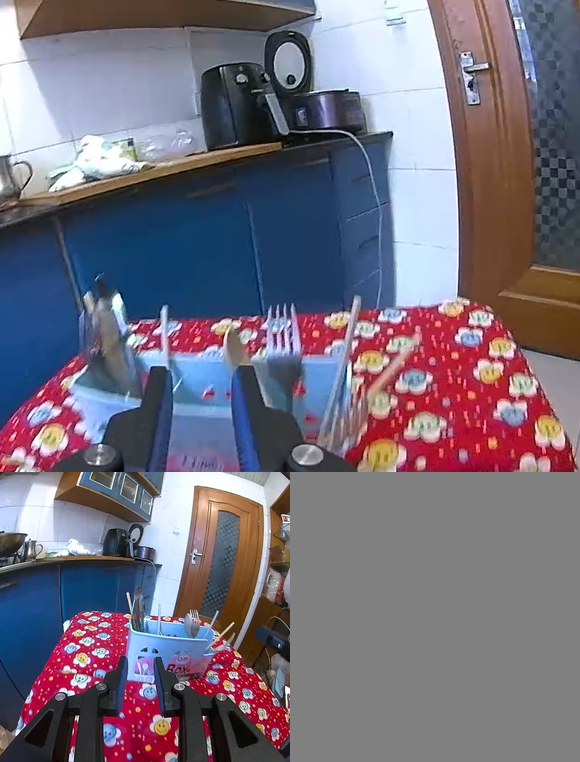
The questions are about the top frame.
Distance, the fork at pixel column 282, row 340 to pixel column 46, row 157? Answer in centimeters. 111.1
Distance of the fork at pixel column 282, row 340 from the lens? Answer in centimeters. 28.2
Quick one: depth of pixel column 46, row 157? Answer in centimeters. 105.9
